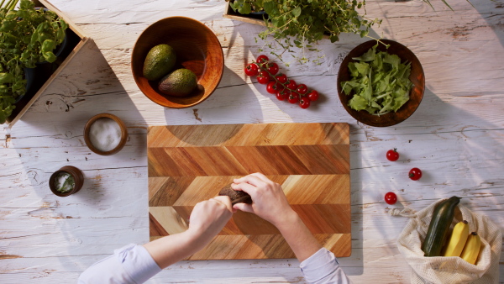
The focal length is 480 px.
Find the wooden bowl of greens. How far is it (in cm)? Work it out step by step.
Location: (380, 83)
Edges: (338, 89), (424, 76)
Size in pixels = √((424 - 338)² + (89 - 76)²) = 87 px
Real size ≈ 19.8 cm
Distance = focal length × real size / size in pixels = 480 × 19.8 / 87 = 109.2 cm
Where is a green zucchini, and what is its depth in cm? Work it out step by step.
Location: (439, 227)
Edges: (427, 255), (452, 197)
Size in pixels = √((452 - 427)² + (255 - 197)²) = 63 px
Real size ≈ 14.7 cm
Distance = focal length × real size / size in pixels = 480 × 14.7 / 63 = 112.0 cm
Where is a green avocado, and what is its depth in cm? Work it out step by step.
Location: (178, 83)
Edges: (158, 87), (196, 78)
Size in pixels = √((196 - 158)² + (87 - 78)²) = 39 px
Real size ≈ 8.9 cm
Distance = focal length × real size / size in pixels = 480 × 8.9 / 39 = 109.5 cm
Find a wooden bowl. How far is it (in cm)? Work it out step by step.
Location: (187, 56)
Edges: (136, 41), (222, 75)
Size in pixels = √((222 - 136)² + (75 - 41)²) = 92 px
Real size ≈ 21.1 cm
Distance = focal length × real size / size in pixels = 480 × 21.1 / 92 = 110.1 cm
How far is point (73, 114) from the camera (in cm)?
116.7
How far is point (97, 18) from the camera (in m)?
1.152
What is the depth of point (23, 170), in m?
1.182
